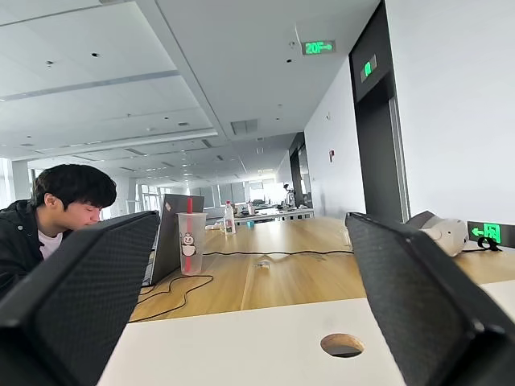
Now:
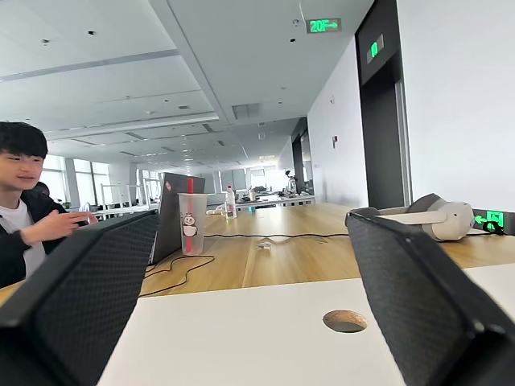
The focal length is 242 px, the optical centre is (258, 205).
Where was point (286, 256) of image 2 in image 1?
[284, 275]
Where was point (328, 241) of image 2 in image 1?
[326, 259]
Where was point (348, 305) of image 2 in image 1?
[344, 328]
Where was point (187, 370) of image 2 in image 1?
out of view
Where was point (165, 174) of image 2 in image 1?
[165, 194]
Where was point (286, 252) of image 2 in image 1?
[284, 271]
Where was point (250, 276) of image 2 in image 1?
[249, 297]
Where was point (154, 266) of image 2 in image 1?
[153, 287]
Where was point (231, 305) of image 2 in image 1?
[230, 328]
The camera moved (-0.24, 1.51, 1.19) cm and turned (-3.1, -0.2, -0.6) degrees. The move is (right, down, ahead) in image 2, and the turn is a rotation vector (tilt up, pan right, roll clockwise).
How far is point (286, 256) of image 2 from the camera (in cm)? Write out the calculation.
Match in image 1: (284, 275)
Lens distortion: small
Without the rotation = (284, 275) rotated by (3.1, 0.2, 0.6) degrees = (284, 261)
Disparity in y = 261 − 256 = 5 px, too small to triangulate
Estimated depth ≈ 57.4 cm
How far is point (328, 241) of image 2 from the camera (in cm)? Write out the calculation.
Match in image 1: (326, 259)
Lens distortion: small
Without the rotation = (326, 259) rotated by (3.1, 0.2, 0.6) degrees = (326, 246)
Disparity in y = 246 − 241 = 5 px, too small to triangulate
Estimated depth ≈ 66.6 cm
